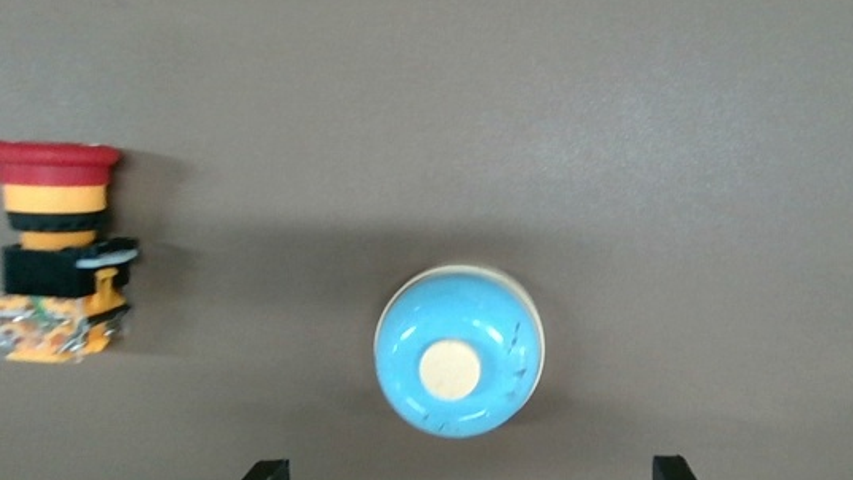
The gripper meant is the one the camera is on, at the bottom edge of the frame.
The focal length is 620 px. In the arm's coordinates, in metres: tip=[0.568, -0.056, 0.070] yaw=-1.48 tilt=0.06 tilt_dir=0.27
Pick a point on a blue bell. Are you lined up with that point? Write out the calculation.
Blue bell: pixel (461, 348)
Going straight down, the gripper lands at: (480, 415)
Gap right in the picture ≈ -0.005 m
Gap up in the picture ≈ 0.024 m
Picture right, in the arm's axes = (cos(yaw), sin(yaw)) = (cos(-1.48), sin(-1.48)) = (0.091, -0.996)
Picture up, in the arm's axes = (-sin(yaw), cos(yaw)) = (0.996, 0.091)
Move = gap right * picture right + gap up * picture up = -0.005 * (0.091, -0.996) + 0.024 * (0.996, 0.091) = (0.023, 0.007) m
Target = tip + move = (0.568, -0.056) + (0.023, 0.007) = (0.591, -0.049) m
Distance to move = sqrt(0.023^2 + 0.007^2) = 0.024 m
Lined up (within 0.02 m)? 0.024 >= 0.02, so no
